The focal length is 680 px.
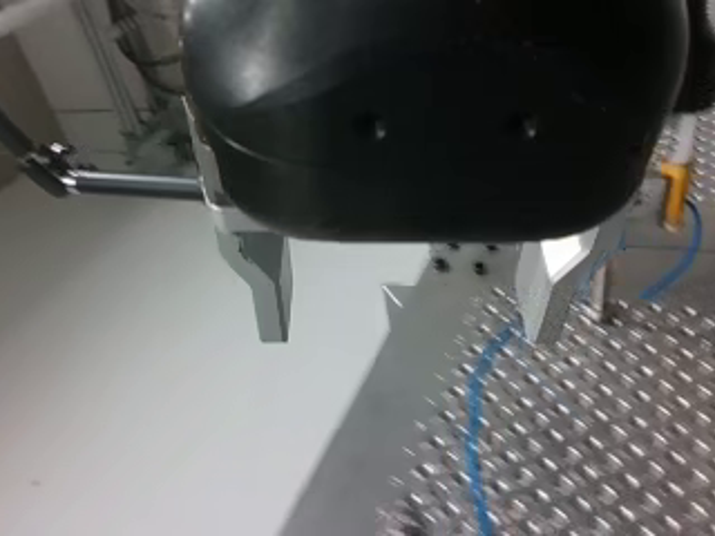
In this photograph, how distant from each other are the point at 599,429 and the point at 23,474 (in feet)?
4.38

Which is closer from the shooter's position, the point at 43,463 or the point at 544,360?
the point at 544,360

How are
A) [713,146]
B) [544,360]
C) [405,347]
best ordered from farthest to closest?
1. [713,146]
2. [405,347]
3. [544,360]

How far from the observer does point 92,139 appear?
271.1 centimetres

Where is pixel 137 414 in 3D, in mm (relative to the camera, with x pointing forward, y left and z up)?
(1459, 475, -316)

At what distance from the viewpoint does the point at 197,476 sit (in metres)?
1.29

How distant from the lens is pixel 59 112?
8.927ft

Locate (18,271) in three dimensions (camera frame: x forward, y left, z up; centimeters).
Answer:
(205.9, 102.3, -1.1)

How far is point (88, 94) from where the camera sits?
2.59 m

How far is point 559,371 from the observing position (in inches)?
16.05

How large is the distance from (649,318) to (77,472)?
4.078 ft

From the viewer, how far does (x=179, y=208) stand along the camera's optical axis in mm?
2175

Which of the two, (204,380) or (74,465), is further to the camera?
(204,380)

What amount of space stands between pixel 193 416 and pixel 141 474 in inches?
6.17

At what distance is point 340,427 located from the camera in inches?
15.96

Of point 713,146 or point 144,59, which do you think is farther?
point 144,59

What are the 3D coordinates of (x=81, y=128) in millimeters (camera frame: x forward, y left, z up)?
(2706, 1089, 550)

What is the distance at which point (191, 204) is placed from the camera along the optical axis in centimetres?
218.8

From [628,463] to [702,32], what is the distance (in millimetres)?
207

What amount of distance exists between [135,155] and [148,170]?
0.357 feet

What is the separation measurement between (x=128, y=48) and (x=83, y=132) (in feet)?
2.24

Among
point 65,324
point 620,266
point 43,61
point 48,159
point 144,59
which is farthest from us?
point 43,61

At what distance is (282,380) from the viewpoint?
4.792 feet
